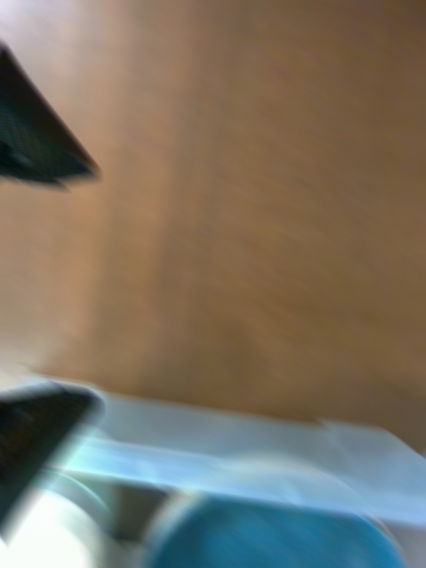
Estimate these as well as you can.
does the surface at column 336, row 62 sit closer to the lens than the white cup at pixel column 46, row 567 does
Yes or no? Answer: No.
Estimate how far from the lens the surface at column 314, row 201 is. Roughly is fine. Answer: 13 inches.
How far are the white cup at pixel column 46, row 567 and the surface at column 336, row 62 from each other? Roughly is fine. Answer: 16 inches.
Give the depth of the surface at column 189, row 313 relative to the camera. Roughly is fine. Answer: 13 inches.
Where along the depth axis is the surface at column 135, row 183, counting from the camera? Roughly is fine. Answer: 13 inches.
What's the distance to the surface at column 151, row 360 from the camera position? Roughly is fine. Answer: 13 inches.
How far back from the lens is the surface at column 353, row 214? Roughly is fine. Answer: 13 inches.
